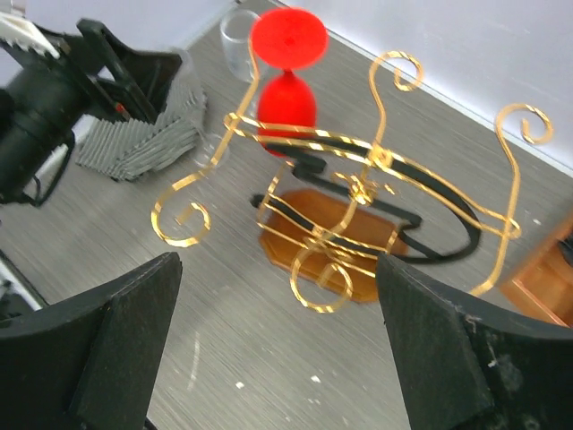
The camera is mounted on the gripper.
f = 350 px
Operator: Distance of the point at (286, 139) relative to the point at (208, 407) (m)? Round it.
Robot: About 0.39 metres
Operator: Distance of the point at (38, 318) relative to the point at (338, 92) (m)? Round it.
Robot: About 0.65 metres
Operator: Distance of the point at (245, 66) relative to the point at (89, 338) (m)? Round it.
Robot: About 0.51 metres
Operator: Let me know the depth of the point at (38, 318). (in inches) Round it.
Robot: About 3 inches
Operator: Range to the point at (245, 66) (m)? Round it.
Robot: About 0.52 metres
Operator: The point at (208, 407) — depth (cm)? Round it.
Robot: About 48 centimetres
